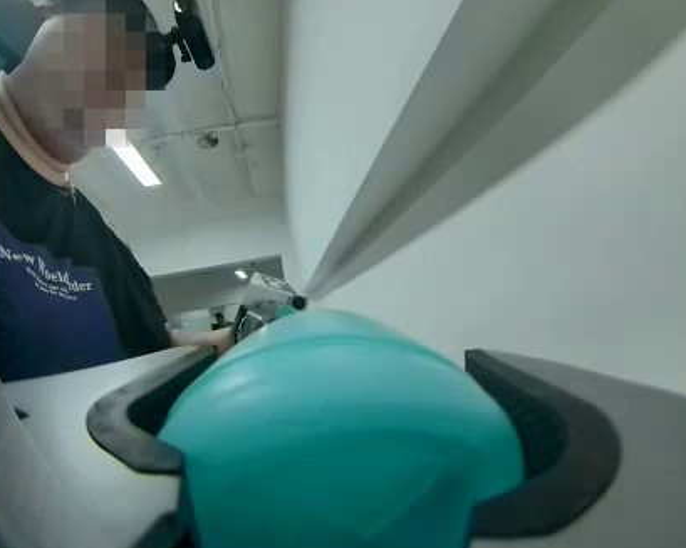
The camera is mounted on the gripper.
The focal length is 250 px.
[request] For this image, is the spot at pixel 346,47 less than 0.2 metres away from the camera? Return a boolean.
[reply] false
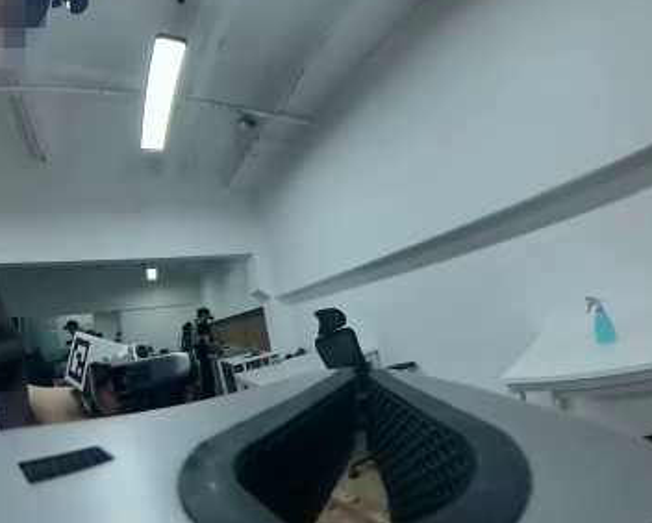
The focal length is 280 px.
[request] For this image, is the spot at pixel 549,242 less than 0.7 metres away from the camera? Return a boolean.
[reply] false
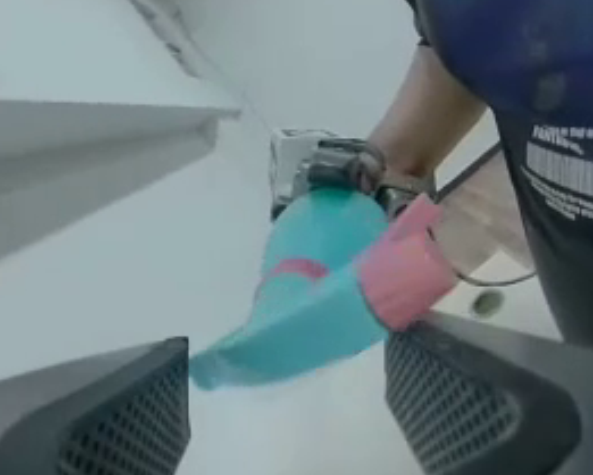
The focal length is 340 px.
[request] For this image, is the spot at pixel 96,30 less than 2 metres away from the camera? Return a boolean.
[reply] true
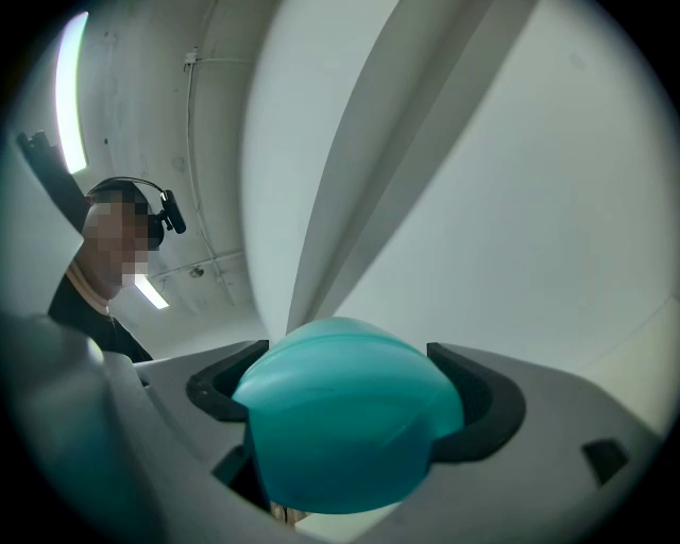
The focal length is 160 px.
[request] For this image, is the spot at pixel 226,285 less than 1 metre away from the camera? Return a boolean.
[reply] false
